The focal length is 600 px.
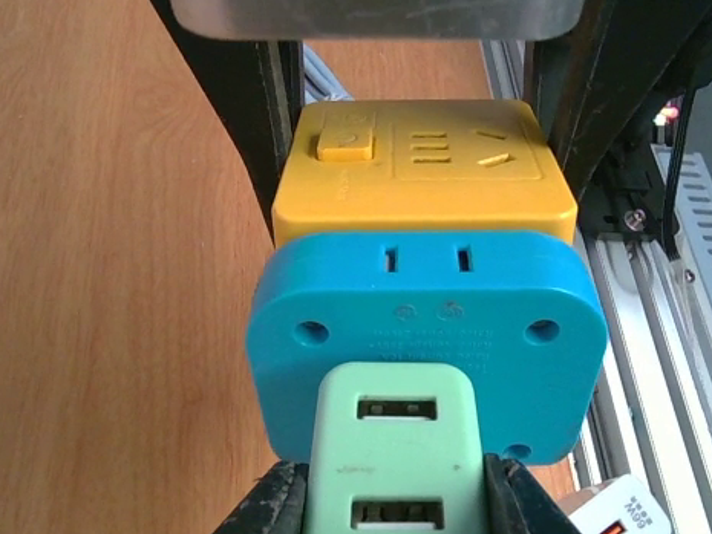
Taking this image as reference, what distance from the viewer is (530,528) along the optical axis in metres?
0.07

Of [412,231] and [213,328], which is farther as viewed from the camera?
[213,328]

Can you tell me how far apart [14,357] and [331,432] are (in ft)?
0.84

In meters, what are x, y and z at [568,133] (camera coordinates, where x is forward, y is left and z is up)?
(0.128, -0.046, 0.029)

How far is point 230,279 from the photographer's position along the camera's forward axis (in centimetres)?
33.1

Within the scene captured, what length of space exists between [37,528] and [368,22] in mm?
266

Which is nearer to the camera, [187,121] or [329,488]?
[329,488]

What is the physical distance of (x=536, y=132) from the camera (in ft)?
0.45

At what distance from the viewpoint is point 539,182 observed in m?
0.12

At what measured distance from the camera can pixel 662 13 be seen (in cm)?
10.8

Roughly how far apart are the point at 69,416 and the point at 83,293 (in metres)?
0.06

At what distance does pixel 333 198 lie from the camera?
11.7 centimetres

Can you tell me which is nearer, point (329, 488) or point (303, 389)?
point (329, 488)

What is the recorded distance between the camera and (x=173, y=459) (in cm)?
28.1

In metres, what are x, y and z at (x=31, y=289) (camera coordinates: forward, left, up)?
(0.310, 0.163, -0.012)

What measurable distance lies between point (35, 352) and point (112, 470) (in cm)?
7.0

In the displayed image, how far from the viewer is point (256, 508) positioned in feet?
0.24
